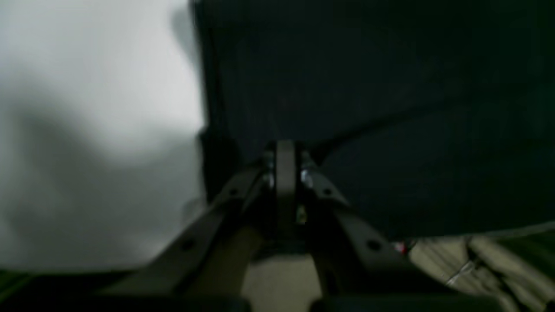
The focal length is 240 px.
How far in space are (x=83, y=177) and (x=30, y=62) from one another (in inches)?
3.69

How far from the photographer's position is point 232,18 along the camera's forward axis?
17.3 cm

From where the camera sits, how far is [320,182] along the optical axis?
9.3cm

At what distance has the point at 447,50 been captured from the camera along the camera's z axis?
178 millimetres

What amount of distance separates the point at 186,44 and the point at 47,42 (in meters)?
0.102

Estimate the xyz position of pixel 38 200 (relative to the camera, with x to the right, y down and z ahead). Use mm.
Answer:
(-200, 35, 190)

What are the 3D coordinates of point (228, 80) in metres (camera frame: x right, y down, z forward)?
(-0.041, -0.060, 0.180)

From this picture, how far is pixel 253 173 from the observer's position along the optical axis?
0.326ft

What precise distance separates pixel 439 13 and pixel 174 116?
0.706 ft

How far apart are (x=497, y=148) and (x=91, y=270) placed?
0.359m

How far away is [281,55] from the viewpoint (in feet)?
0.585

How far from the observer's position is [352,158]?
183 mm

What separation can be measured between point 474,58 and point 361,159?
0.378 ft

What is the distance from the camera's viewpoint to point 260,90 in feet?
0.598

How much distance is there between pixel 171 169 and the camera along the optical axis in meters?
0.191

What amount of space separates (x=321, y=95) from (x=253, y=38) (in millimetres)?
67

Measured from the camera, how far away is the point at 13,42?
6.65 inches

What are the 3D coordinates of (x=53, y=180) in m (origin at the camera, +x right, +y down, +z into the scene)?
(-0.185, 0.018, 0.188)
